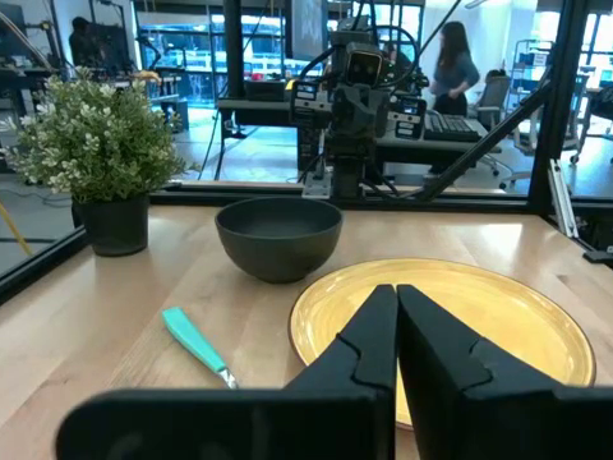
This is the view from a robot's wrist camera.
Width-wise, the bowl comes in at 12.8 centimeters.
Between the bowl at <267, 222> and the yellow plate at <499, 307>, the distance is 31.3 centimeters.
